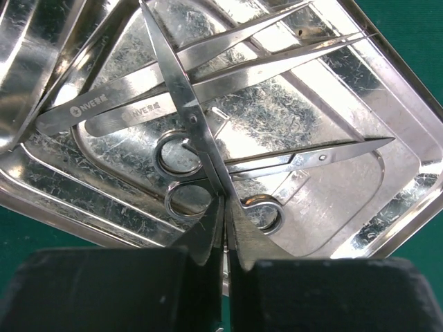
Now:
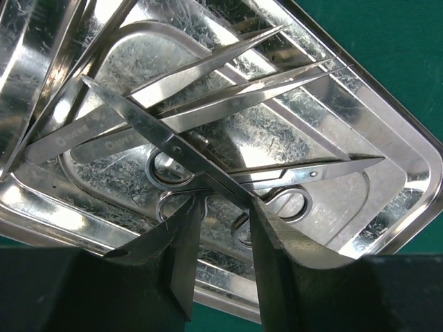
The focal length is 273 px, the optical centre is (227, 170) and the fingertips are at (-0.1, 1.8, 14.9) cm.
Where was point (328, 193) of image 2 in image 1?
[343, 177]
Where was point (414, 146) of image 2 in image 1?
[431, 131]
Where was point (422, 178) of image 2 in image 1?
[436, 163]
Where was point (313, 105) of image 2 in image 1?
[335, 84]
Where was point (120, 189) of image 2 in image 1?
[134, 165]
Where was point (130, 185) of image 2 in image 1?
[145, 161]
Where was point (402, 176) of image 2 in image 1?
[416, 162]
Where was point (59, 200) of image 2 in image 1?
[69, 175]
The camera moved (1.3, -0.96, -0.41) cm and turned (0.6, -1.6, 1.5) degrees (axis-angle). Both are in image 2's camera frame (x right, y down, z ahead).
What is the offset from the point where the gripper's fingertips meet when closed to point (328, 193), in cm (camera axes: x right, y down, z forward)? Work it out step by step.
In image 1: (343, 177)
Lens distortion: small
With the camera's turn undone = (343, 177) rotated by (-0.6, 1.6, -1.5) degrees = (352, 177)
Disparity in x = 352 - 328 = 24 px
Pixels from centre = 352 - 227 = 125 px
Depth = (focal length · move right - pixels from centre · move ahead) / disparity = (273 · 1.3 - 125 · (-0.41)) / 24 = (354.9 - (-51.25)) / 24 = 406.15 / 24 = 16.9 cm
Right of the camera = (x - centre x) · depth / focal length = (328 - 227) · 16.9 / 273 = 6.3 cm
Down from the camera = (y - centre y) · depth / focal length = (193 - 170) · 16.9 / 273 = 1.4 cm
From the fingertips = (right, down, depth) - fingertips = (6.3, 1.4, 16.9) - (-0.1, 1.8, 14.9) = (6.4, -0.4, 2.0) cm
Between the fingers? no
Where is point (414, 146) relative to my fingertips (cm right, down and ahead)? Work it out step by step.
In image 1: (431, 131)
Lens distortion: small
With the camera's turn undone = (431, 131) rotated by (-0.6, 1.6, -1.5) degrees = (442, 128)
Disparity in x = 442 - 414 = 28 px
Pixels from centre = 442 - 227 = 215 px
Depth = (focal length · move right - pixels from centre · move ahead) / disparity = (273 · 1.3 - 215 · (-0.41)) / 28 = (354.9 - (-88.15)) / 28 = 443.05 / 28 = 15.8 cm
Right of the camera ≈ 11.0 cm
Down from the camera ≈ -1.4 cm
From the fingertips = (right, down, depth) - fingertips = (11.0, -1.4, 15.8) - (-0.1, 1.8, 14.9) = (11.1, -3.2, 0.9) cm
Between the fingers? no
